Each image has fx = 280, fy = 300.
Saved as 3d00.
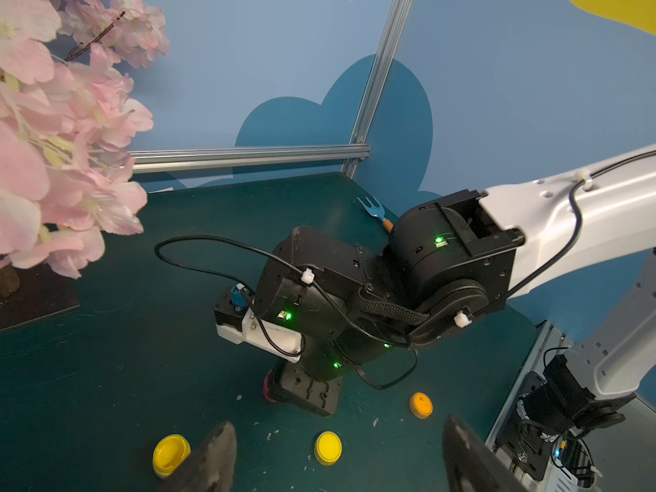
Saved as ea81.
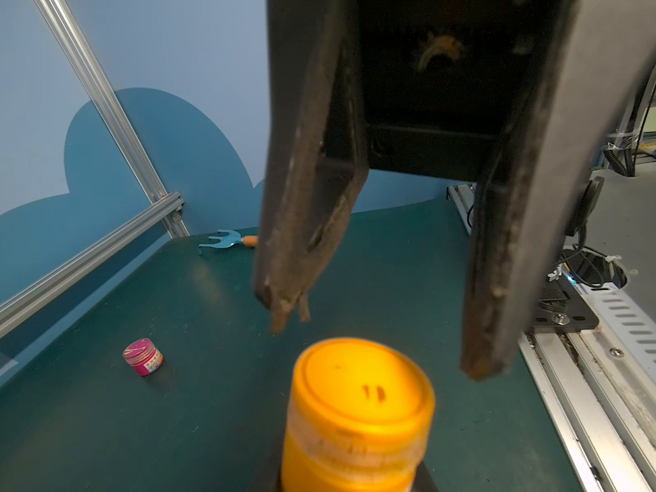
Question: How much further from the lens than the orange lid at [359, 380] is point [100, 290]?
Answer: 47.6 cm

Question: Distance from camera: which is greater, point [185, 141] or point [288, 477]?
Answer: point [185, 141]

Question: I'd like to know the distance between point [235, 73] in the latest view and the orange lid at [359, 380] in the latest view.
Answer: 61.9 cm

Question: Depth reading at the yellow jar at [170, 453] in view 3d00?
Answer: 26.9 cm

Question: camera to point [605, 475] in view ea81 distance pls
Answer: 18.2 cm

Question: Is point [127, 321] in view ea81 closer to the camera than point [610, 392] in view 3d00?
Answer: no

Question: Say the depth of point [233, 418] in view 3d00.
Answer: 31.7 cm

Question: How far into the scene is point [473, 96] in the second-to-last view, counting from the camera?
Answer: 64.4 cm

